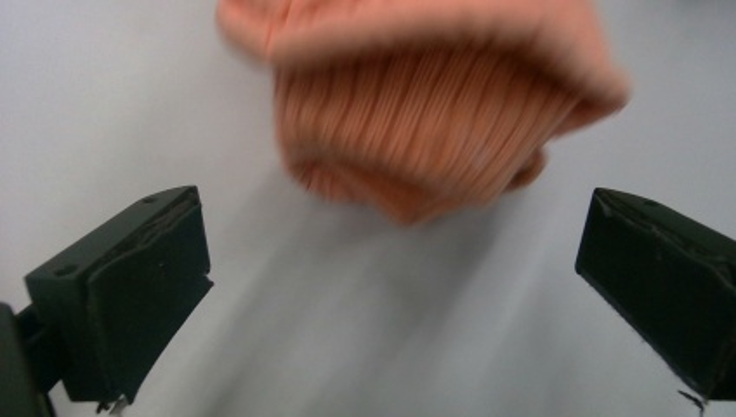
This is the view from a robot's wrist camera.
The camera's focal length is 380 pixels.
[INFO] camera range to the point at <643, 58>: 7.2 inches
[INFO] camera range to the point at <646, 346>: 5.4 inches
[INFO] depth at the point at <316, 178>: 5.0 inches
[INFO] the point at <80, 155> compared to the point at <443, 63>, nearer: the point at <443, 63>
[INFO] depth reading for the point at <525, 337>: 5.3 inches
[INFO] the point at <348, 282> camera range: 5.3 inches
